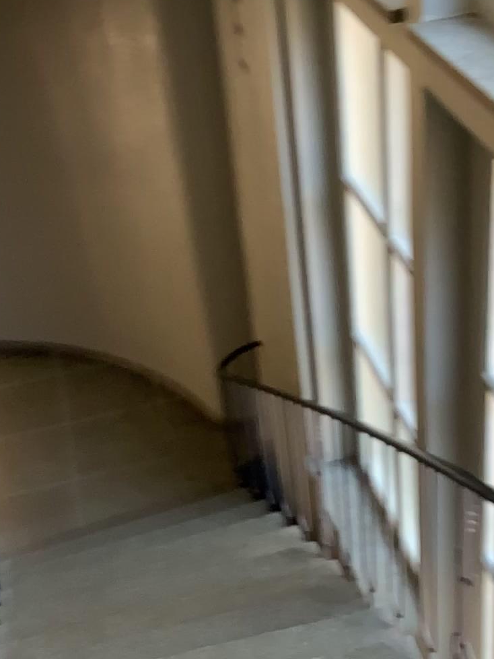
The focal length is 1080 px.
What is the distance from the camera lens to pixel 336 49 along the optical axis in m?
4.33

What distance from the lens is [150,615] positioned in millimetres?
4686

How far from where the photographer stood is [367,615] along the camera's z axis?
4.27 meters

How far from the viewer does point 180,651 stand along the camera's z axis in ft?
13.8

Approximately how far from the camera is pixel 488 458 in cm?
364

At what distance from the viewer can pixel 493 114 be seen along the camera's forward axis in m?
2.58

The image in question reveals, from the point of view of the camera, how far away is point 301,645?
408 cm

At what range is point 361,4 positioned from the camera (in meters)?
3.44

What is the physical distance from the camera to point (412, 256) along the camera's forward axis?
11.5 ft
